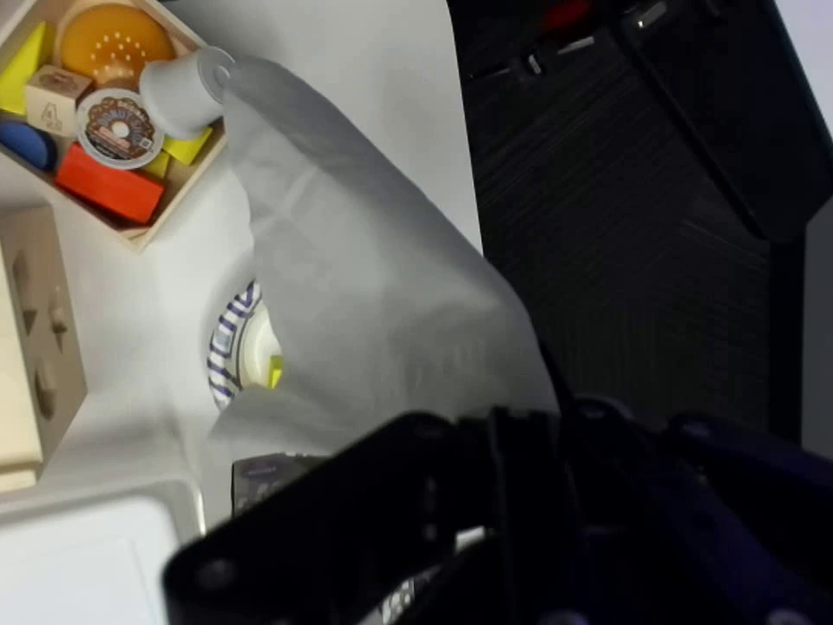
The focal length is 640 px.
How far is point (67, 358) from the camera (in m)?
0.426
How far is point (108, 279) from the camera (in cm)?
45.8
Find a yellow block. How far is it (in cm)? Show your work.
Pixel: (3, 96)
Endpoints: (1, 109), (53, 37)
Apparent size = √((53 − 1)² + (109 − 37)²) = 89 px
Actual size ≈ 5.5 cm
Depth = focal length × actual size / apparent size = 640 × 5.5 / 89 = 39.6 cm
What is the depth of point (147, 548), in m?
0.383
